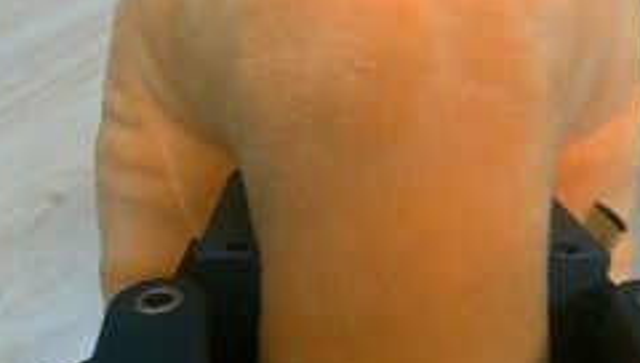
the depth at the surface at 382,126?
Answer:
Along the camera's viewing axis, the surface at 382,126 is 72 mm out.
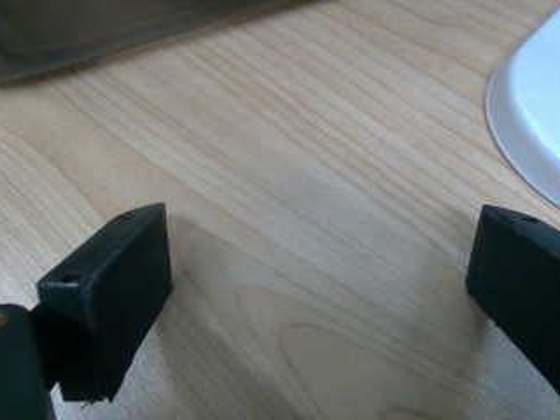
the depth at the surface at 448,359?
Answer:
Along the camera's viewing axis, the surface at 448,359 is 92 mm out.
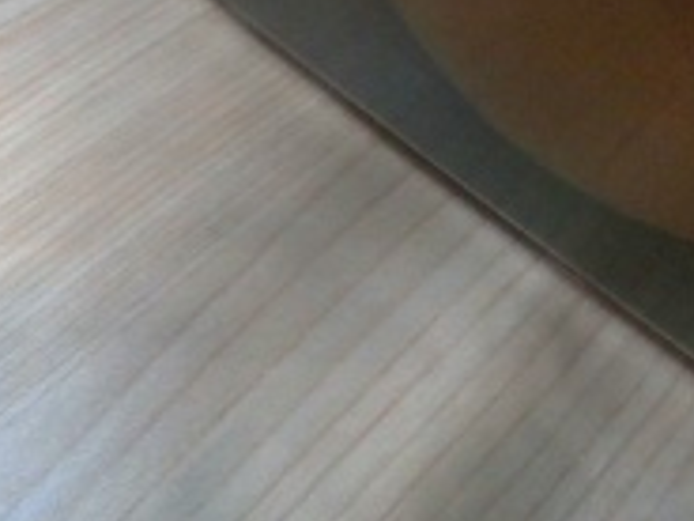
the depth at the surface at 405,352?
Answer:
Along the camera's viewing axis, the surface at 405,352 is 148 mm out.
